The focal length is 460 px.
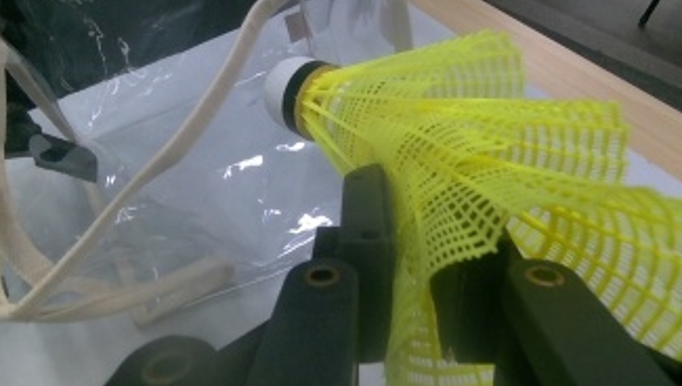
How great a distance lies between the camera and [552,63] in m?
0.47

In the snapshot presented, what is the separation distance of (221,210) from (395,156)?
28.2cm

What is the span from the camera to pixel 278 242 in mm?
341

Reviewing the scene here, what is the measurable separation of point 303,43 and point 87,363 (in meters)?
0.33

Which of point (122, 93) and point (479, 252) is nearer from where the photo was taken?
point (479, 252)

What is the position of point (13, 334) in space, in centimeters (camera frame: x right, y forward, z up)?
(-21.8, 31.7, -9.4)

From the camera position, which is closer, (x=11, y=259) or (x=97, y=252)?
(x=11, y=259)

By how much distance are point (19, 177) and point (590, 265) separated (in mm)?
449

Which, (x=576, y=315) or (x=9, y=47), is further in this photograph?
(x=9, y=47)

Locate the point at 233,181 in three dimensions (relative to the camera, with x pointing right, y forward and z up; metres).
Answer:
(-0.087, 0.380, 0.010)

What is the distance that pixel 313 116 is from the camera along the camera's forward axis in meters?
0.14

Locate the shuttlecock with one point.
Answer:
(466, 152)

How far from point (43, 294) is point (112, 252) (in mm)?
162

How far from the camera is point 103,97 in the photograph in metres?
0.46

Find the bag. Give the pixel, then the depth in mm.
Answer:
(131, 133), 425 mm

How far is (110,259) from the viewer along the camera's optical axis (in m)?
0.34

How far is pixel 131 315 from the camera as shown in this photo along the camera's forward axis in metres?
0.32

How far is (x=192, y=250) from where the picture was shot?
1.113 feet

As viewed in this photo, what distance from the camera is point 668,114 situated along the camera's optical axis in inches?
16.40
